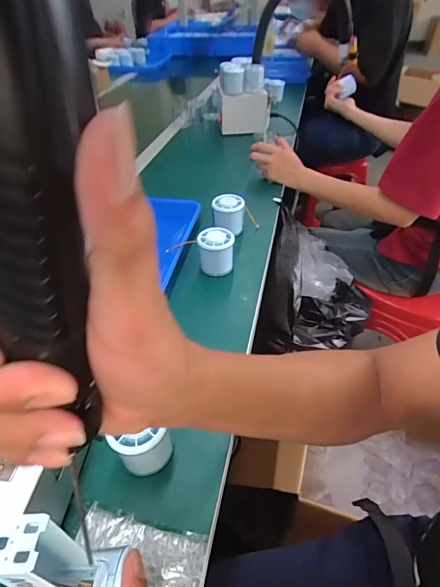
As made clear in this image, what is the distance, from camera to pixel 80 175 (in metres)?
0.09

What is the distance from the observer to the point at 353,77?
1088 millimetres

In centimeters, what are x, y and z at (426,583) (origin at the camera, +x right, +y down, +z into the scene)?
(18.2, 25.5, 31.5)

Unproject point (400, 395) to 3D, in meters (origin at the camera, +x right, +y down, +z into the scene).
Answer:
(0.149, 0.084, 0.295)

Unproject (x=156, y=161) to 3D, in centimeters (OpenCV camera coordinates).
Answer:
(-20.6, -42.9, 116.7)

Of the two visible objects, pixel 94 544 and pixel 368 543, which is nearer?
pixel 94 544

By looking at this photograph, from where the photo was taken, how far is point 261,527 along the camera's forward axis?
35.57 inches

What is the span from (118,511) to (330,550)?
257 mm

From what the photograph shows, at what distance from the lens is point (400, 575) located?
1.282 ft

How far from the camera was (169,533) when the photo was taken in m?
0.32

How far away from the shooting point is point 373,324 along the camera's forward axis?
93.9 cm

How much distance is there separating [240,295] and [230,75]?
0.70 meters

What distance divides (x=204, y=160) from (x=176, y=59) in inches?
37.03

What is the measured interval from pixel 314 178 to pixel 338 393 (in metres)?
0.58

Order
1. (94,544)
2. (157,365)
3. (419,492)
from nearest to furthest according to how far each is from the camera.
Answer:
(157,365) → (94,544) → (419,492)

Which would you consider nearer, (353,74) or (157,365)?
(157,365)

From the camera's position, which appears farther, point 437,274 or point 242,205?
point 437,274

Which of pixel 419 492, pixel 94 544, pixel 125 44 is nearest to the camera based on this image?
pixel 94 544

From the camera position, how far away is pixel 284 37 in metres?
2.01

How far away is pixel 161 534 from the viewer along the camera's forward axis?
316 mm

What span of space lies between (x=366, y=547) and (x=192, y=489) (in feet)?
0.75

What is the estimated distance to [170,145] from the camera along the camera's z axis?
1.13 meters

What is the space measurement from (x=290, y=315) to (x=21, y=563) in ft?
1.87
